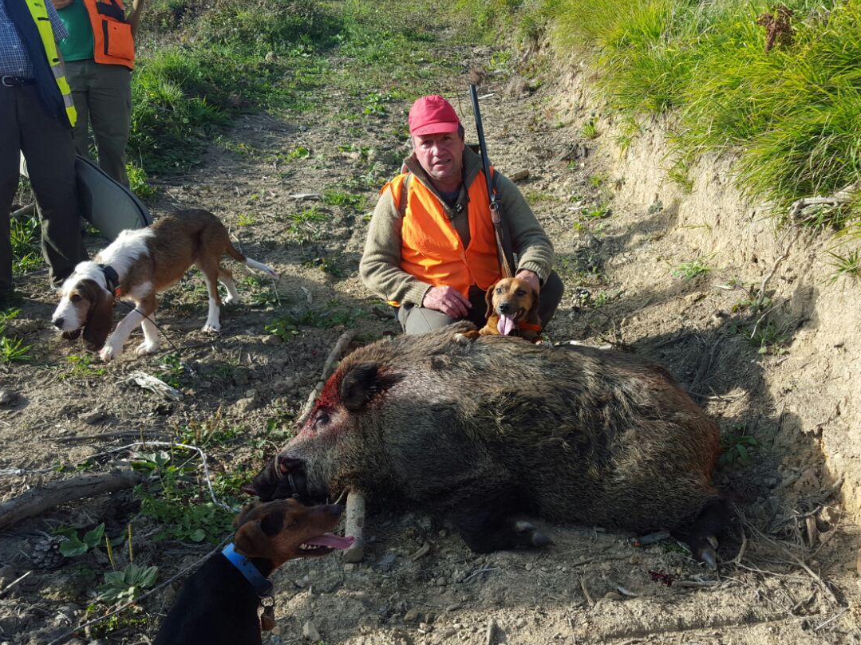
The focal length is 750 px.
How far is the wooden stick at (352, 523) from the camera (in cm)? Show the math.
Edge pixels: (356, 491), (351, 564)
True size ≈ 36.0 cm
Size in pixels = √((356 − 351)² + (564 − 491)²) = 73 px
Depth = focal length × true size ÷ size in pixels = 750 × 36.0 ÷ 73 = 369.9 cm
